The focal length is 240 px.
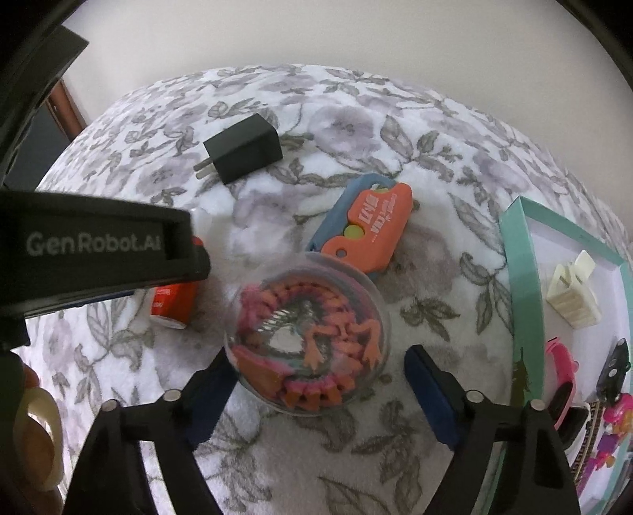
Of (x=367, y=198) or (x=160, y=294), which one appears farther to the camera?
(x=367, y=198)

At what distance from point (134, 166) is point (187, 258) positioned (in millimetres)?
248

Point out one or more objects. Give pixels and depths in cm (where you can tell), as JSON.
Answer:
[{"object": "teal-rimmed tray", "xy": [522, 277], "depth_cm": 11.7}, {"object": "bottle", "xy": [174, 298], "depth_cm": 11.4}, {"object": "cream clip", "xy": [574, 295]}]

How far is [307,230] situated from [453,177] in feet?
0.439

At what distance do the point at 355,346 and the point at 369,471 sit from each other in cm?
7.4

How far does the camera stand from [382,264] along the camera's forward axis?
122 mm

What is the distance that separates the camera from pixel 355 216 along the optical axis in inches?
5.07

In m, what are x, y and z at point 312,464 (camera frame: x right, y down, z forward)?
(-0.004, 0.094, 0.098)

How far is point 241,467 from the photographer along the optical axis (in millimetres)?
95

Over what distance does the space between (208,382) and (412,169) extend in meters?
0.196

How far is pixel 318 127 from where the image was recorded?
0.644 feet

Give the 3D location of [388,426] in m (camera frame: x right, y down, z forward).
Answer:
(0.035, 0.075, 0.105)

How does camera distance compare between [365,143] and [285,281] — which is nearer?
[285,281]

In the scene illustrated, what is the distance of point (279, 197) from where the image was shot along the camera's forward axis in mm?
162

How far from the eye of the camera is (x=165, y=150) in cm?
19.9

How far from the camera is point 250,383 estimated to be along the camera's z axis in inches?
3.42

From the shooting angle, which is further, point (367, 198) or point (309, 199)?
point (309, 199)

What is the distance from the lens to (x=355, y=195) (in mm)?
137
